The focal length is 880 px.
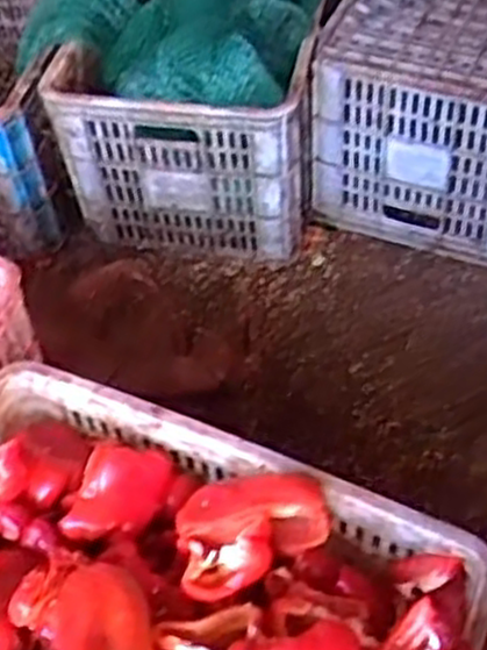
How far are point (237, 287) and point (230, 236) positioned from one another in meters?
0.077

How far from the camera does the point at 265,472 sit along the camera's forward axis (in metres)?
0.794

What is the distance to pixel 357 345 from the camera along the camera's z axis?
122.4cm

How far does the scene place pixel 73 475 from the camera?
32.06 inches

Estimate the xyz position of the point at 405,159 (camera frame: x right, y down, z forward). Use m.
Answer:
(0.232, -0.237, 1.249)

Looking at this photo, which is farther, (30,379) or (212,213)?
(212,213)

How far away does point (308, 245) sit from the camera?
4.405 ft

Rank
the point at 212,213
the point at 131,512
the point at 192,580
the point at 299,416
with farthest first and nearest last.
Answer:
1. the point at 212,213
2. the point at 299,416
3. the point at 131,512
4. the point at 192,580

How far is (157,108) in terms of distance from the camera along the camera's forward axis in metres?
1.140

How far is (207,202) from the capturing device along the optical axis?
1.260 metres

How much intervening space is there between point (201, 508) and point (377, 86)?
66.6 centimetres

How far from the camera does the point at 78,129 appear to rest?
1.206 metres

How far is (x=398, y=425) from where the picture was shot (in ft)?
3.738

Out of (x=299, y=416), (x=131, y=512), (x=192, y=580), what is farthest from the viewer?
(x=299, y=416)

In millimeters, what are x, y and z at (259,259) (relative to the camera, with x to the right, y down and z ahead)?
(25, -99, 1329)

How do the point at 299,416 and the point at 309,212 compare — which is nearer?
the point at 299,416

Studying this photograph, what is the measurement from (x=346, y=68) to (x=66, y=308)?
52.2 centimetres

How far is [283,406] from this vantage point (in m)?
1.151

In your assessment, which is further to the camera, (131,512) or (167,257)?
(167,257)

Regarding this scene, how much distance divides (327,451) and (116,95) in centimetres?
53.2

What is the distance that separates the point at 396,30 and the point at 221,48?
0.949ft

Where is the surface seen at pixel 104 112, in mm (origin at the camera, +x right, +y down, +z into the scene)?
(-183, -280, 1162)

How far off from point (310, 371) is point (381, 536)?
43.3 cm
